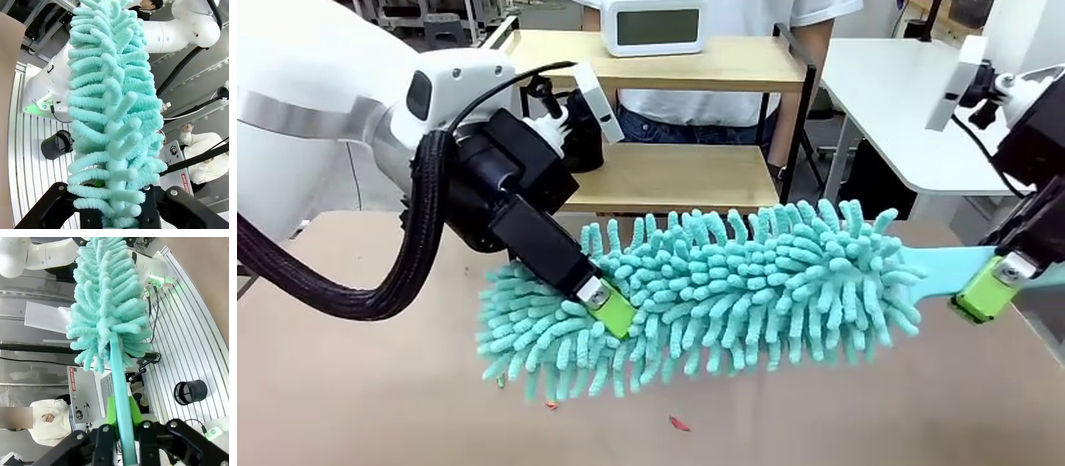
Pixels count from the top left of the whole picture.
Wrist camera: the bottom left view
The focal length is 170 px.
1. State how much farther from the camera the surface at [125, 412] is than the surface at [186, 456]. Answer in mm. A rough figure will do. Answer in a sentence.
It's 27 mm farther away.
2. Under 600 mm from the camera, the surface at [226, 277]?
yes
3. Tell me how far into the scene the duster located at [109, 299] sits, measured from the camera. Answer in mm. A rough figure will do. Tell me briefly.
140 mm from the camera.
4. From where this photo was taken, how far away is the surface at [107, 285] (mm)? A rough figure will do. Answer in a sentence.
It's roughly 147 mm from the lens.
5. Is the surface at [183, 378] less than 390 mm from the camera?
no
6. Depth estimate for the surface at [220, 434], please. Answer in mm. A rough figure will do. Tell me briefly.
About 418 mm.
